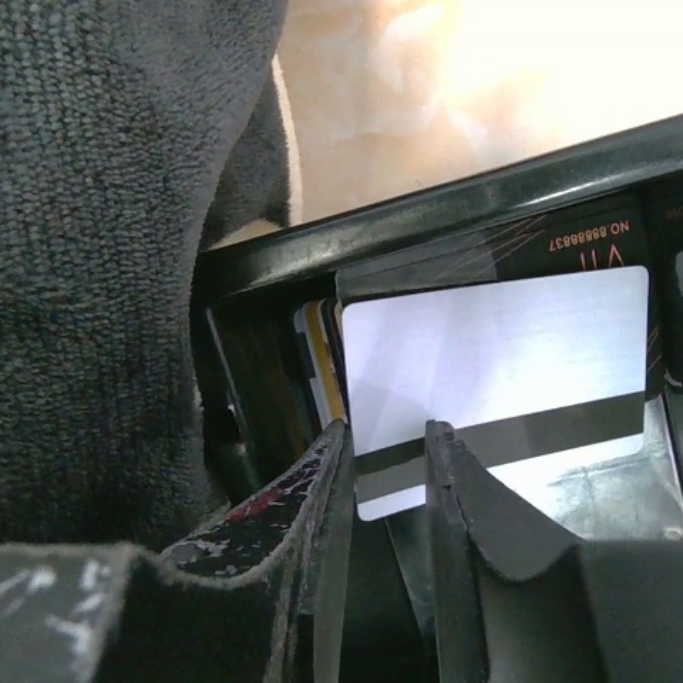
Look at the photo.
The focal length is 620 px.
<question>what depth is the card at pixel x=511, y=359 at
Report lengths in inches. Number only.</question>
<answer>5.9</answer>
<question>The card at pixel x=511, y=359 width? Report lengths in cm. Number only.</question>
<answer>5.0</answer>
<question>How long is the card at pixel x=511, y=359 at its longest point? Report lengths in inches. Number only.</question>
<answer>3.0</answer>
